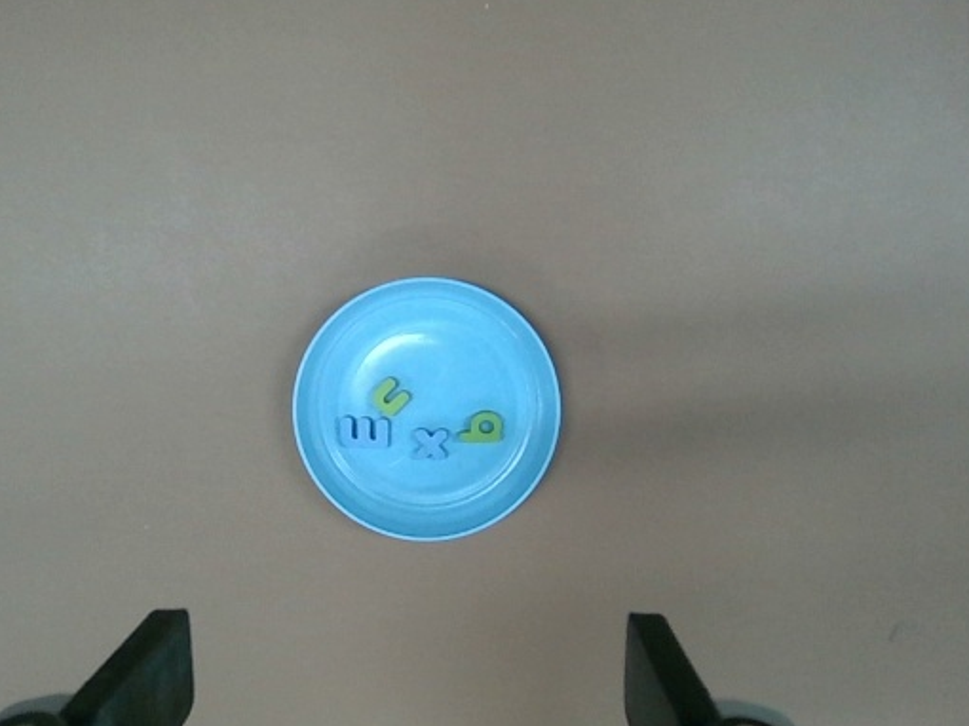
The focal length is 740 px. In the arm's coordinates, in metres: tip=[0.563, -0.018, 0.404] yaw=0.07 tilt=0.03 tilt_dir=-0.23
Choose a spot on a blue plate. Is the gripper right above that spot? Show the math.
Blue plate: at (432, 324)
Where the gripper would land: (426, 406)
Error right in the image ≈ 0.005 m
Error up in the image ≈ 0.064 m
Image right, in the arm's axes = (cos(yaw), sin(yaw)) = (cos(0.07), sin(0.07)) = (0.998, 0.070)
Image up, in the arm's axes = (-sin(yaw), cos(yaw)) = (-0.070, 0.998)
Move = error right × image right + error up × image up = 0.005 × (0.998, 0.070) + 0.064 × (-0.070, 0.998) = (0.001, 0.064) m
New position = tip + move = (0.563, -0.018) + (0.001, 0.064) = (0.564, 0.046) m
Distance to move = √(0.001² + 0.064²) = 0.064 m
Lined up (within 0.02 m)? 0.064 ≥ 0.02, so no
